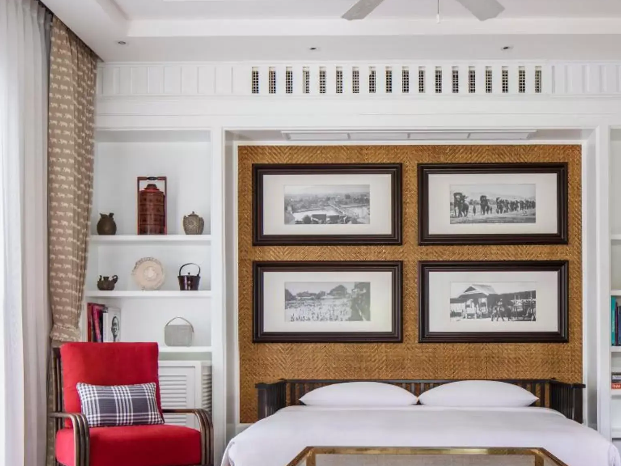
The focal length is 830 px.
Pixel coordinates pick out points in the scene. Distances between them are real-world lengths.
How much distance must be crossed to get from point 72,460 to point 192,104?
8.30 feet

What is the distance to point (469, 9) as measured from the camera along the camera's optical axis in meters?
4.01

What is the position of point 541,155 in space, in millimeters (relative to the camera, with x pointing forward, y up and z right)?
(5834, 563, 1661)

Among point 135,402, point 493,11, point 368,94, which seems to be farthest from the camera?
point 368,94

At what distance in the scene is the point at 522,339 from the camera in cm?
571

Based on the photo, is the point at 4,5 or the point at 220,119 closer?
the point at 4,5

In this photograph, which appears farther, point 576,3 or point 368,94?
point 368,94

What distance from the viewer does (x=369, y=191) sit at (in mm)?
5951

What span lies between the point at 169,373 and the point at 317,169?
5.71 ft

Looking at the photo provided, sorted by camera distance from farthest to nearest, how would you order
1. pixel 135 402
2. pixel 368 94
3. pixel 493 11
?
pixel 368 94
pixel 135 402
pixel 493 11

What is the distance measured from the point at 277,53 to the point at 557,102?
6.29ft

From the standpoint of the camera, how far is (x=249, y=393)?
5919mm

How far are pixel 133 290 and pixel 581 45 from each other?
348 centimetres

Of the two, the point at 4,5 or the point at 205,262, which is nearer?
the point at 4,5

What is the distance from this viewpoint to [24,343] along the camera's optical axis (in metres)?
4.92

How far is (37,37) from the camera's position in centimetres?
524

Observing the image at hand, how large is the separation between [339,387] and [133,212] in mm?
2000

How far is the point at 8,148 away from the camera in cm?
485

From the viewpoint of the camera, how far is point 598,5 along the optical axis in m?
4.82

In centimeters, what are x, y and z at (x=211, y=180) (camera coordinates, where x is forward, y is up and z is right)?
(605, 37, -69)

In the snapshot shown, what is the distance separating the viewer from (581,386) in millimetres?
5277

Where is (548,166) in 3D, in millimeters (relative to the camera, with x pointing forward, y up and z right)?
(5794, 479, 1701)

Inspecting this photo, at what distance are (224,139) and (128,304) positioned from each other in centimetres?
138
